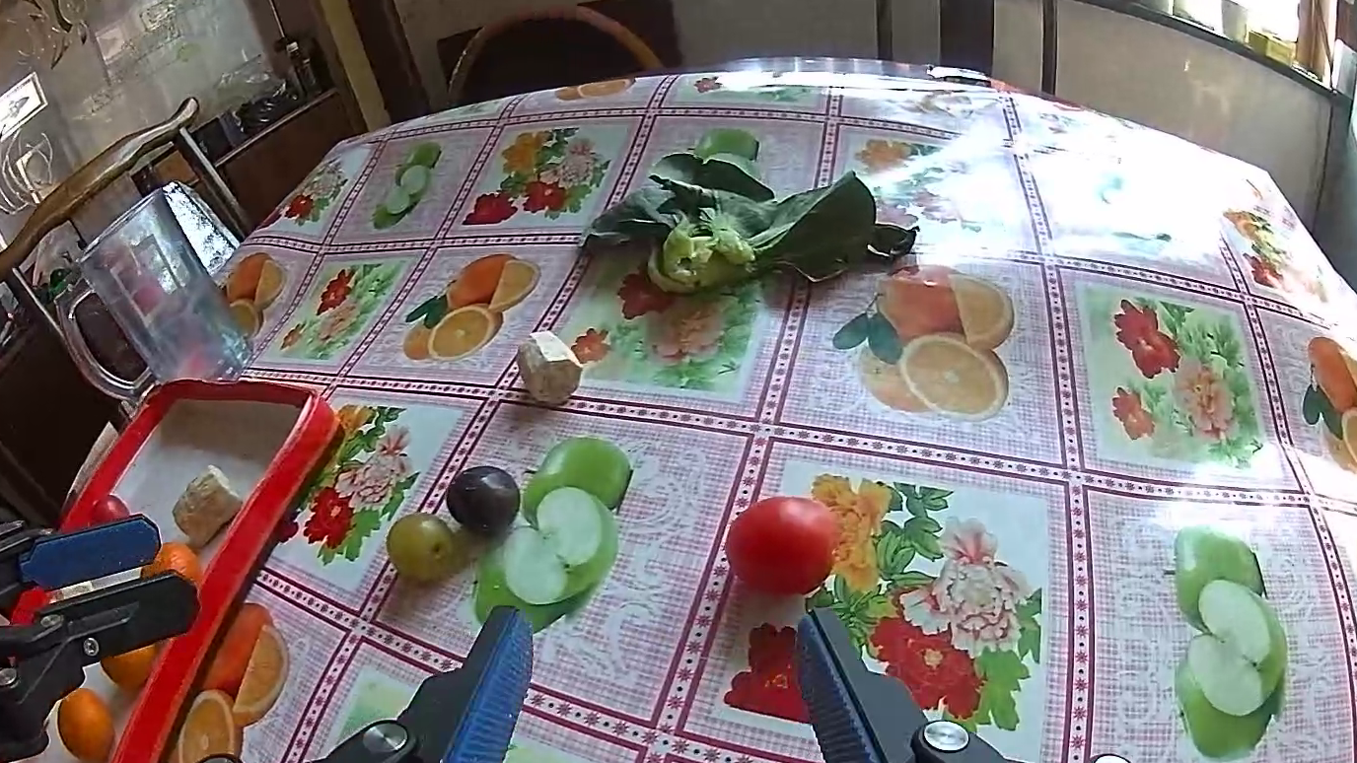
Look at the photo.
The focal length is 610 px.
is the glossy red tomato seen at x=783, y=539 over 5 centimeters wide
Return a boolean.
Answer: False
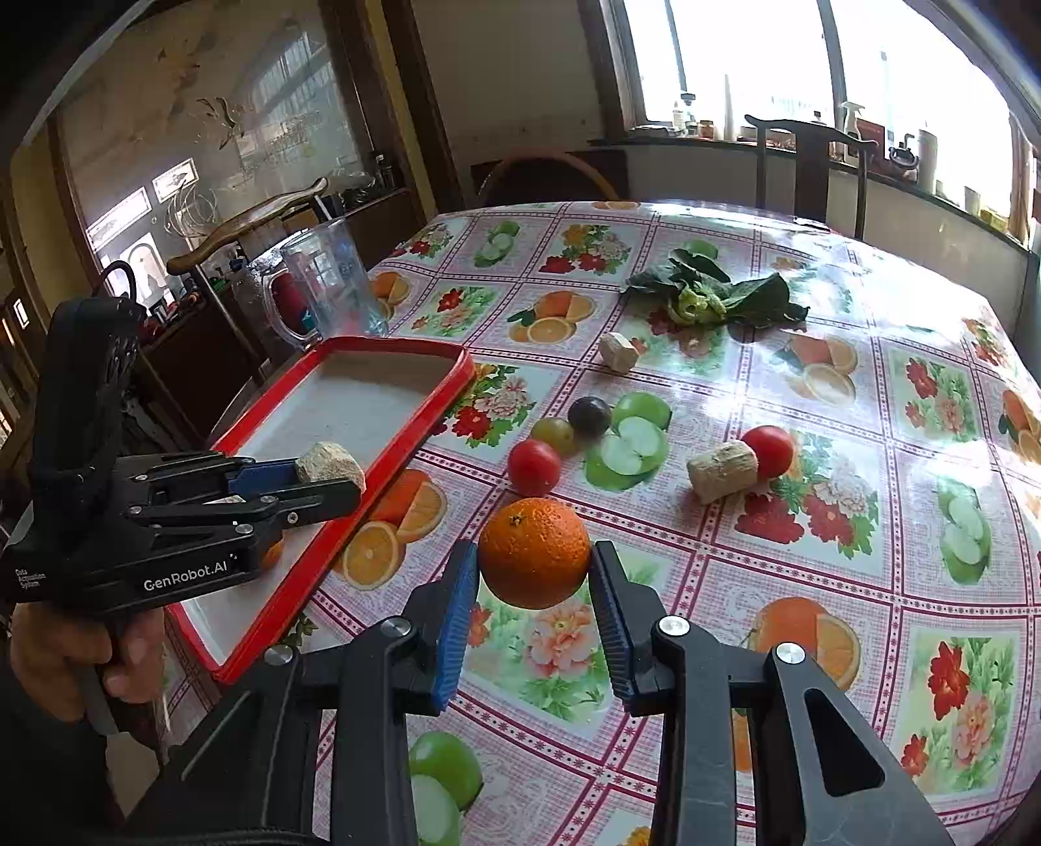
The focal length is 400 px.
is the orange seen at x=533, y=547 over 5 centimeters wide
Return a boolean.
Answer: False
